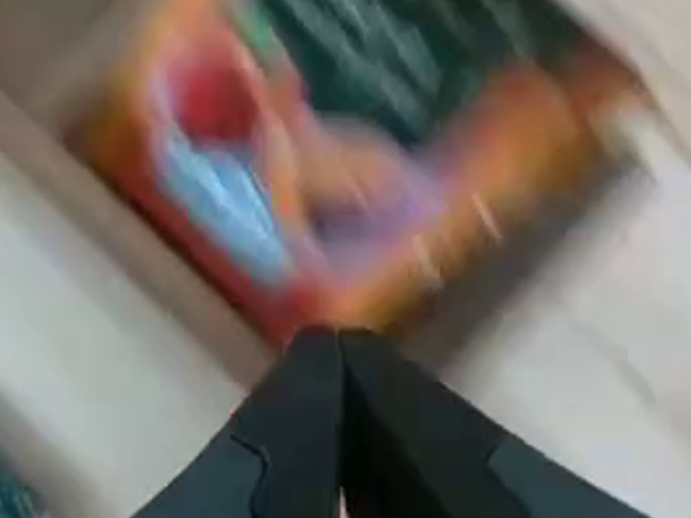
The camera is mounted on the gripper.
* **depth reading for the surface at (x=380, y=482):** 84mm.
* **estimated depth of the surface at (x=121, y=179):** 159mm.
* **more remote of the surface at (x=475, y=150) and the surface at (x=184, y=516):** The surface at (x=475, y=150).
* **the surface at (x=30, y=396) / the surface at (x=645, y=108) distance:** 159mm.
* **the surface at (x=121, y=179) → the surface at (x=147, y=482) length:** 74mm.
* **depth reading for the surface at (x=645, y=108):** 207mm.
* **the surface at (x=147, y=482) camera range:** 192mm.
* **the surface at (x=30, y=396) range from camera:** 190mm.
